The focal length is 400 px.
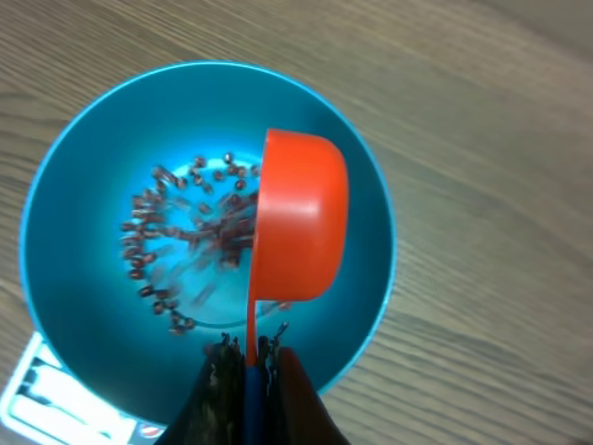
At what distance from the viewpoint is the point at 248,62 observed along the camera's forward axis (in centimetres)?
30.5

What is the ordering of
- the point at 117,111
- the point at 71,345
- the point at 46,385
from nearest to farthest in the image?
the point at 71,345 < the point at 117,111 < the point at 46,385

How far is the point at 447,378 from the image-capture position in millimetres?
281

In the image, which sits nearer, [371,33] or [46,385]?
[46,385]

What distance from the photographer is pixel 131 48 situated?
295mm

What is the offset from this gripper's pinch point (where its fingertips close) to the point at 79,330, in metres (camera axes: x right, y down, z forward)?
(-0.092, 0.015, 0.082)

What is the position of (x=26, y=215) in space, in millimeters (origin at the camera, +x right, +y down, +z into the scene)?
(-117, -3, 165)

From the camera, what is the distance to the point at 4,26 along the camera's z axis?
0.285 m

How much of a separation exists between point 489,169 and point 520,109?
0.060 meters

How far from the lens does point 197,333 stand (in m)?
0.227

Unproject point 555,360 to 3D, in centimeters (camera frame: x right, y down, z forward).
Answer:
(18.0, 9.6, 29.4)

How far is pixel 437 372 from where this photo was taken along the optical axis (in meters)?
0.281

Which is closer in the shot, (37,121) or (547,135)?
(37,121)

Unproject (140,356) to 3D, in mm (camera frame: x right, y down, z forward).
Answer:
(-79, 68, 197)

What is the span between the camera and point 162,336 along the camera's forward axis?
0.712ft

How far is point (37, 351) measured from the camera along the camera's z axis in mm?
229

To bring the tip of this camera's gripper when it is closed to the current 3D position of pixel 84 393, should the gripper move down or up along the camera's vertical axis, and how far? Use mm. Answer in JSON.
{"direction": "down", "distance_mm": 68}

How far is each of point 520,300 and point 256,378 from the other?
0.277 meters

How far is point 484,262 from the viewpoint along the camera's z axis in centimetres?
30.0

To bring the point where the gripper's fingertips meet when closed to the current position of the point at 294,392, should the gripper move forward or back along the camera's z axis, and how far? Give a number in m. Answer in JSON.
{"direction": "back", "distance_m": 0.025}

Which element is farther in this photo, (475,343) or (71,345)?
(475,343)

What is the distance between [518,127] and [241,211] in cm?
23.2

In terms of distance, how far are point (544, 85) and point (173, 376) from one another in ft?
1.144

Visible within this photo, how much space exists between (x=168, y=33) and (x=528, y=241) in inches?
12.31

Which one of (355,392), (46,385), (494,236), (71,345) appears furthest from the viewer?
(494,236)

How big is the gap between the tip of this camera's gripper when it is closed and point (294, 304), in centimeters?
14.2
